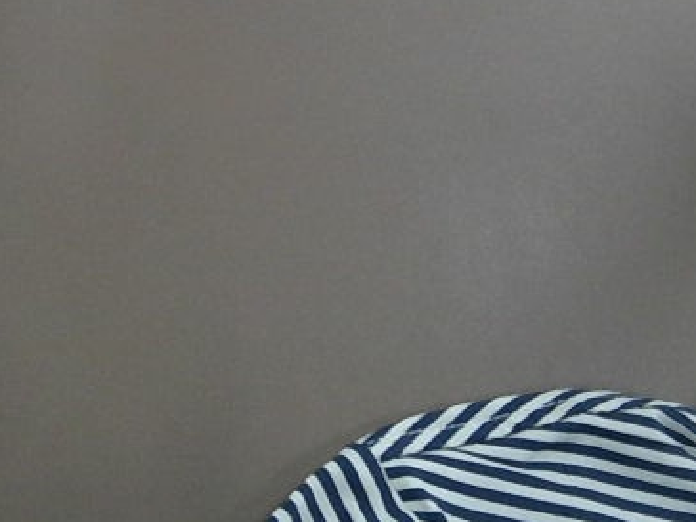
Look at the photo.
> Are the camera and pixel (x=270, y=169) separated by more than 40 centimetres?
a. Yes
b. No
b
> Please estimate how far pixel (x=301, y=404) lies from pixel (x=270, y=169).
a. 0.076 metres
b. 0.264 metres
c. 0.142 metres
a
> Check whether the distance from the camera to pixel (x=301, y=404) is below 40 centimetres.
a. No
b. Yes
b
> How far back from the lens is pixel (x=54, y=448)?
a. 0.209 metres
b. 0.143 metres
a
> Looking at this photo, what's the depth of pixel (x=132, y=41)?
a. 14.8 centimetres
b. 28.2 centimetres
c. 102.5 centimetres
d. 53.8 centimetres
b
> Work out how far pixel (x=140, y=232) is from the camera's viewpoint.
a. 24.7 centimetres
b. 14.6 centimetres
a
